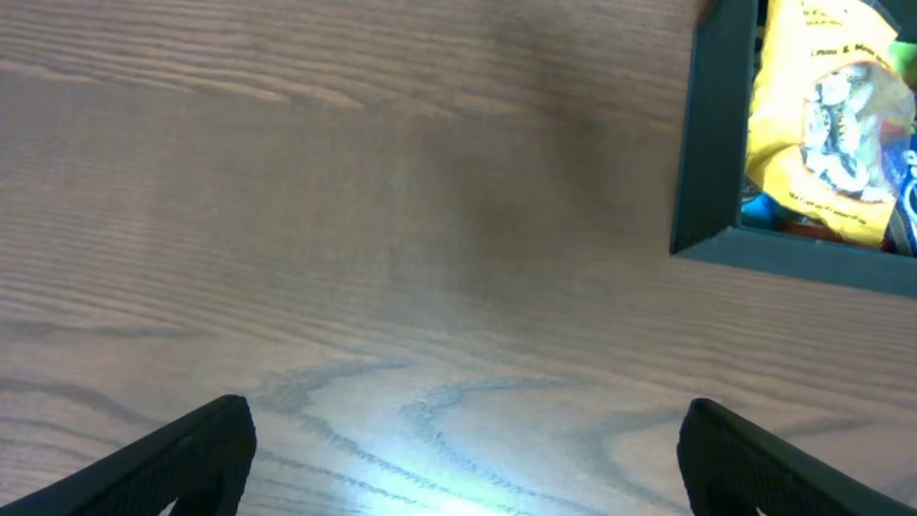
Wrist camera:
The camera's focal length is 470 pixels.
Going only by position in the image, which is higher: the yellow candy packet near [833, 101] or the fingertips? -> the yellow candy packet near [833, 101]
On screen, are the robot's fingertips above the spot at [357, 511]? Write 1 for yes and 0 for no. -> 1
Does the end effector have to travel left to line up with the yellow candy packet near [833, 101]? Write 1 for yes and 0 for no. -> 0
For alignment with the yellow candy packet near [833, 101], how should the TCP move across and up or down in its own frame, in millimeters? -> right 211 mm and up 38 mm
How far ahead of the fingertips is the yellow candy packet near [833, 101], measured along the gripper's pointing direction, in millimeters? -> approximately 204 mm
